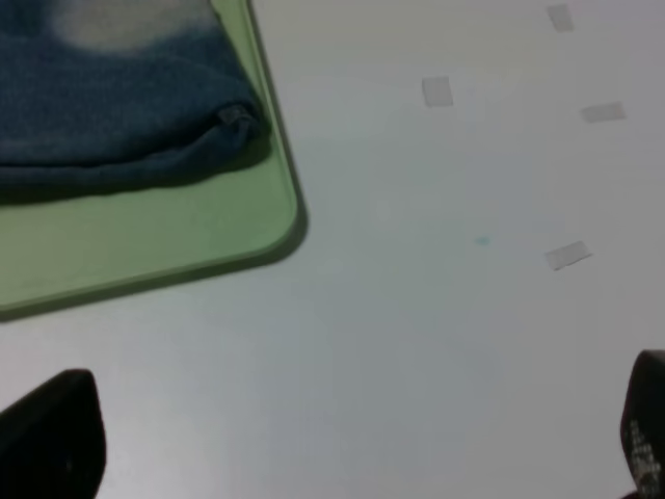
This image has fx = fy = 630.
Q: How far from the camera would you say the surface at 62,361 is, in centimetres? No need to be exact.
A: Somewhere near 37 cm.
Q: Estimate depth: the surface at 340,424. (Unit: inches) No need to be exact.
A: That's 14 in.
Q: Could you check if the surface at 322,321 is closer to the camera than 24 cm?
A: no
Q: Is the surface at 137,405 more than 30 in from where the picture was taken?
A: no
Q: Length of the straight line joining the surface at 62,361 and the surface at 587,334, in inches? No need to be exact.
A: Estimated: 12 in.
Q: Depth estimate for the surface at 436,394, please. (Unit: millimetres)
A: The camera is 360 mm from the surface at 436,394.
